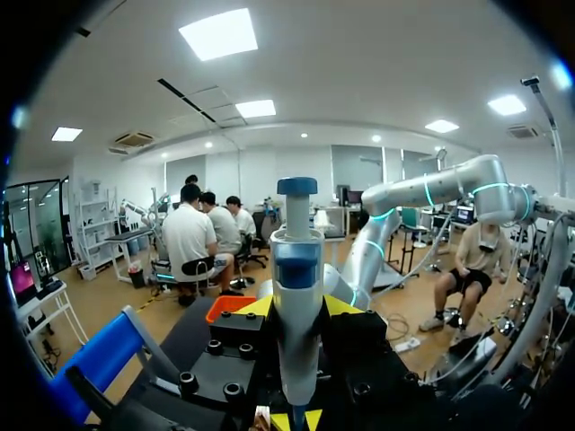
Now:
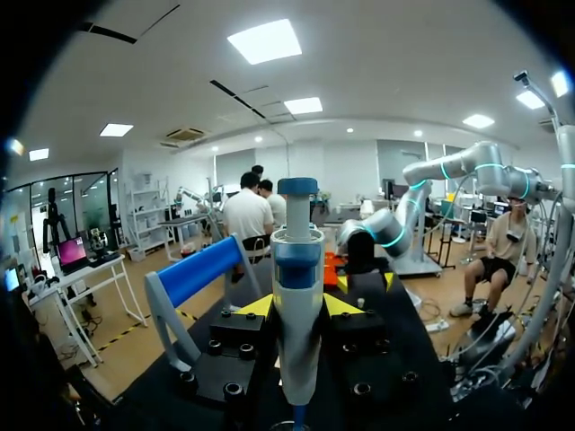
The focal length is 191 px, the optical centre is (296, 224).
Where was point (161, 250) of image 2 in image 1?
[110, 268]
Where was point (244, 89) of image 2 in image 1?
[194, 89]
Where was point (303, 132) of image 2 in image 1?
[255, 137]
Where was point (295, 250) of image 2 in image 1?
moved
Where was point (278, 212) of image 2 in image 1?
[221, 227]
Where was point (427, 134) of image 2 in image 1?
[385, 139]
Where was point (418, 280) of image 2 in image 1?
[381, 294]
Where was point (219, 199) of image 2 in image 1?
[166, 211]
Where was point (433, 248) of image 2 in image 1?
[394, 256]
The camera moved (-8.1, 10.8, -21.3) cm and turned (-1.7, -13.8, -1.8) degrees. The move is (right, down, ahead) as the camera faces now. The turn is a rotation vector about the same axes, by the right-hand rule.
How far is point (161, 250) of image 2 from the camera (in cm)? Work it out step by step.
In image 1: (110, 268)
Lens distortion: too large to triangulate
Depth by eye: about 357.5 cm
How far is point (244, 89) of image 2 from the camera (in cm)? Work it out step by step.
In image 1: (194, 89)
Lens distortion: too large to triangulate
Depth by eye: about 212.1 cm
